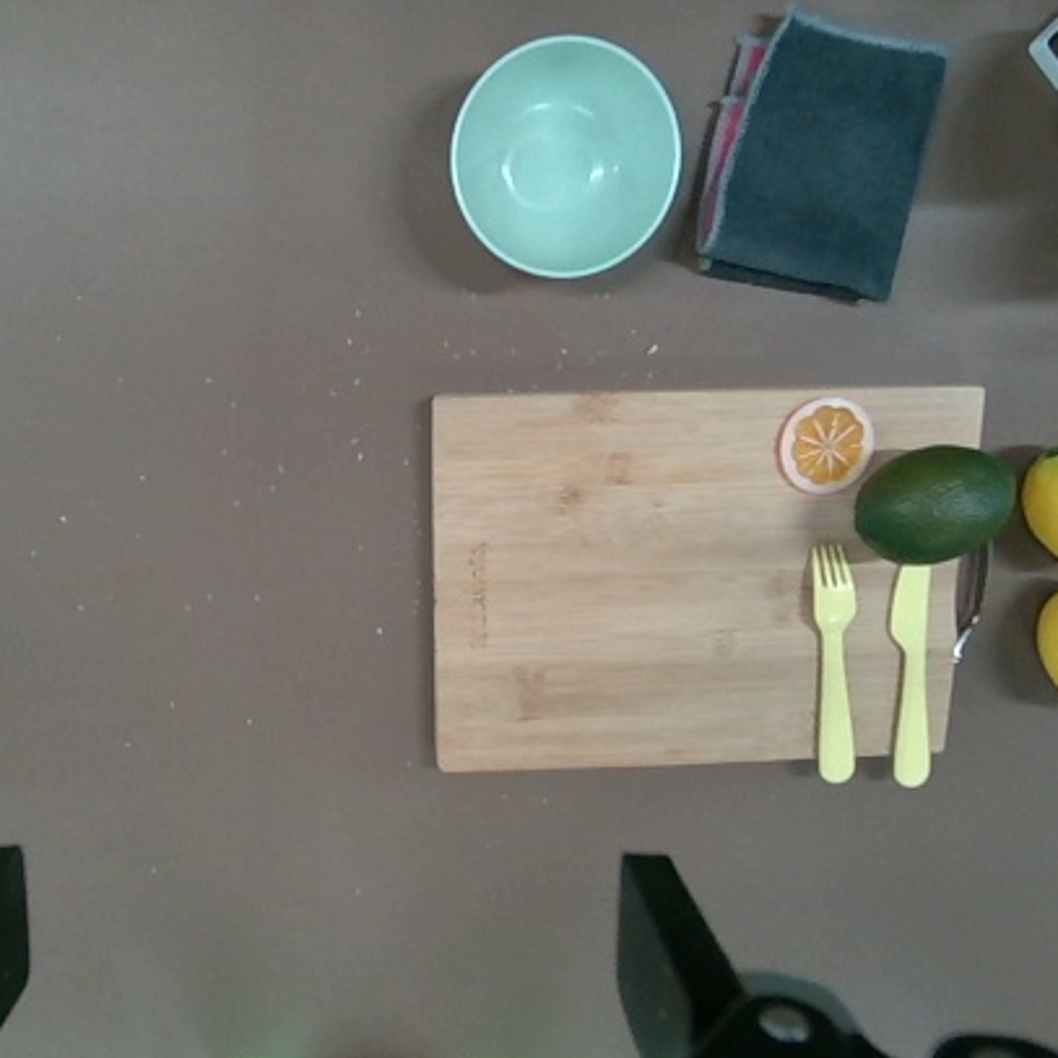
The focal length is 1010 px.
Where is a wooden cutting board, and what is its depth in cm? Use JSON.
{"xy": [619, 534], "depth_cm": 60.5}
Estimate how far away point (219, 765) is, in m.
0.650
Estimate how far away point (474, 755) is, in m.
0.637
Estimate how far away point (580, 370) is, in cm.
59.8
